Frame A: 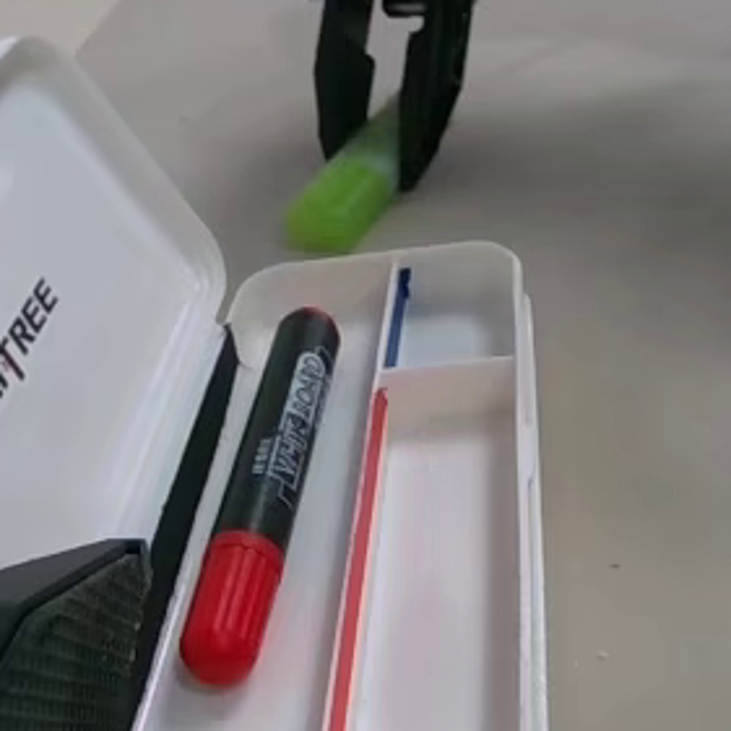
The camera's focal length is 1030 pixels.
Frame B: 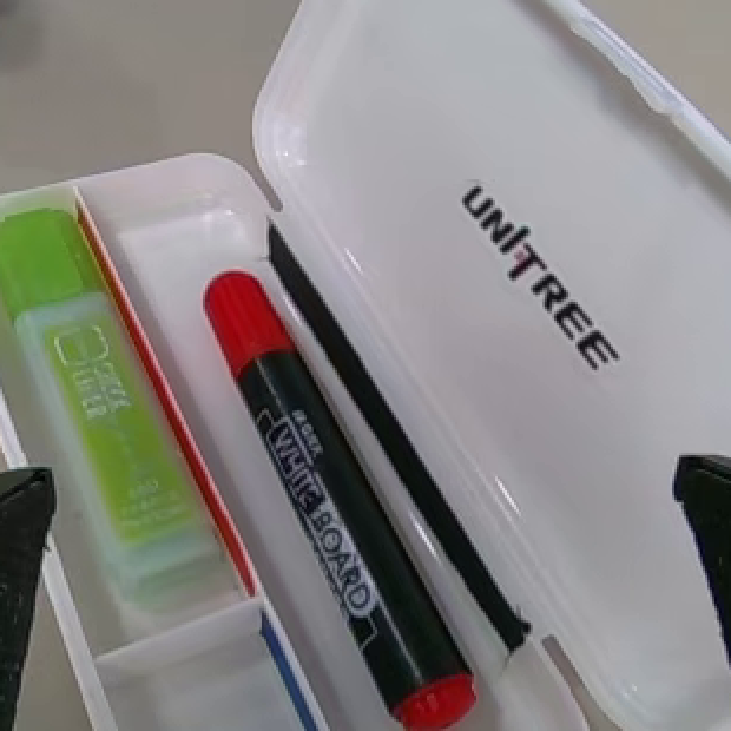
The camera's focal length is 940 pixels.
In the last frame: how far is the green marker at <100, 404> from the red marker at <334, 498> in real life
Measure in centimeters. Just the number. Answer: 5.9
